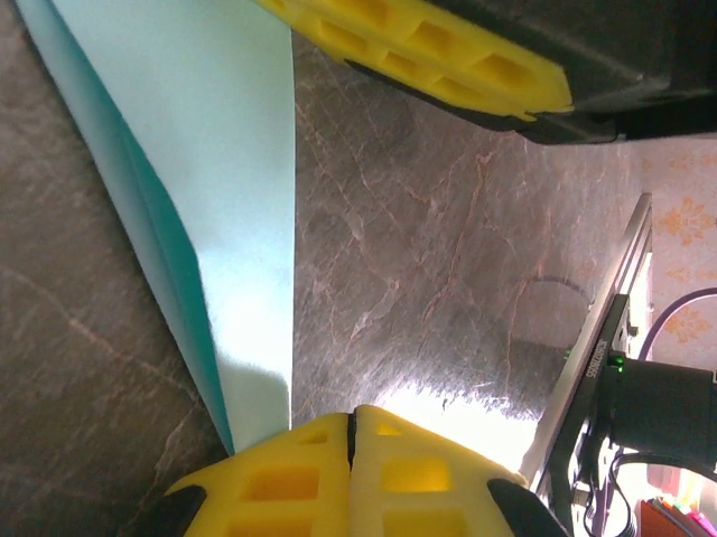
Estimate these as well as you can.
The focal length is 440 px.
The depth at pixel (366,396) is 11.0 centimeters.
Between pixel (373,391) and pixel (472,305), the one that lies farther from the camera is pixel (472,305).
Between pixel (429,414) and pixel (315,104), the one lying at greater depth is pixel (429,414).
Along the camera's viewing axis, pixel (658,151) is 49.4 centimeters out.
The vector from pixel (658,151) to pixel (454,335) has a length of 49.3 centimeters.
